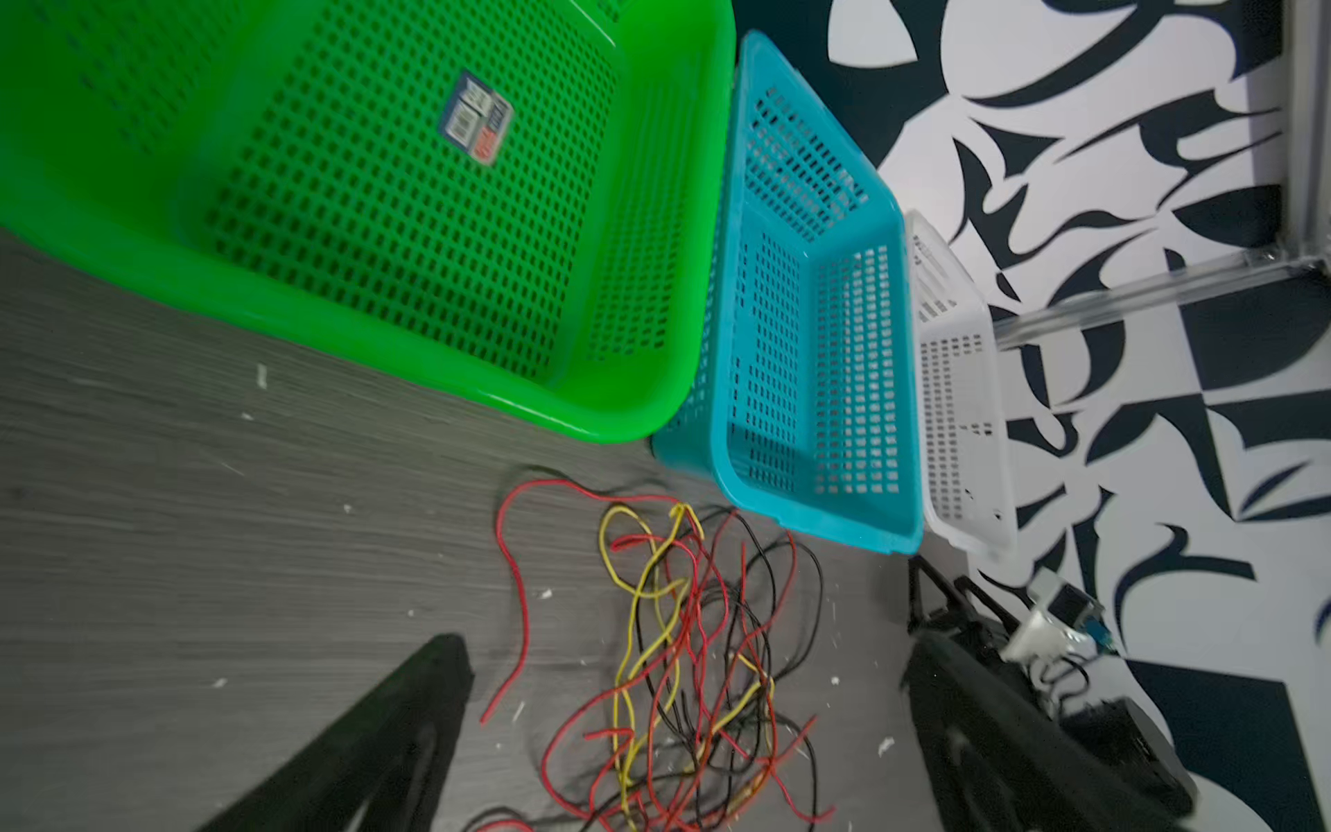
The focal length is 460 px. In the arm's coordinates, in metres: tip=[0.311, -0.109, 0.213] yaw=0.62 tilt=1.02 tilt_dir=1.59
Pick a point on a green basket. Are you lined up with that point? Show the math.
Green basket: pixel (233, 163)
Where the gripper would land if lowered vertically: (416, 602)
Offset right in the image ≈ -0.107 m
Offset up in the image ≈ 0.179 m
Image right, in the arm's axes = (cos(yaw), sin(yaw)) = (cos(0.62), sin(0.62)) = (0.814, 0.581)
Image up, in the arm's axes = (-sin(yaw), cos(yaw)) = (-0.581, 0.814)
Move = offset right × image right + offset up × image up = -0.107 × (0.814, 0.581) + 0.179 × (-0.581, 0.814) = (-0.191, 0.084) m
New position = tip + move = (0.311, -0.109) + (-0.191, 0.084) = (0.120, -0.025) m
Length of the move = √((-0.191)² + 0.084²) = 0.209 m
Lined up (within 0.02 m)? 0.209 ≥ 0.02, so no
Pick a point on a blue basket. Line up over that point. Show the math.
Blue basket: pixel (792, 423)
Where the gripper would land if lowered vertically: (416, 602)
Offset right in the image ≈ 0.321 m
Offset up in the image ≈ 0.142 m
Image right, in the arm's axes = (cos(yaw), sin(yaw)) = (cos(0.62), sin(0.62)) = (0.814, 0.581)
Image up, in the arm's axes = (-sin(yaw), cos(yaw)) = (-0.581, 0.814)
Move = offset right × image right + offset up × image up = 0.321 × (0.814, 0.581) + 0.142 × (-0.581, 0.814) = (0.179, 0.302) m
New position = tip + move = (0.311, -0.109) + (0.179, 0.302) = (0.490, 0.193) m
Length of the move = √(0.179² + 0.302²) = 0.351 m
Lined up before moving (within 0.02 m)? 0.351 ≥ 0.02, so no
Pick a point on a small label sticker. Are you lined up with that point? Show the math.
Small label sticker: pixel (478, 114)
Where the gripper would land if lowered vertically: (416, 602)
Offset right in the image ≈ -0.011 m (as if seen from straight overhead; perspective puts the point's pixel right of the landing spot)
Offset up in the image ≈ 0.272 m
Image right, in the arm's axes = (cos(yaw), sin(yaw)) = (cos(0.62), sin(0.62)) = (0.814, 0.581)
Image up, in the arm's axes = (-sin(yaw), cos(yaw)) = (-0.581, 0.814)
Move = offset right × image right + offset up × image up = -0.011 × (0.814, 0.581) + 0.272 × (-0.581, 0.814) = (-0.167, 0.215) m
New position = tip + move = (0.311, -0.109) + (-0.167, 0.215) = (0.144, 0.106) m
Length of the move = √((-0.167)² + 0.215²) = 0.272 m
Lined up (within 0.02 m)? 0.272 ≥ 0.02, so no
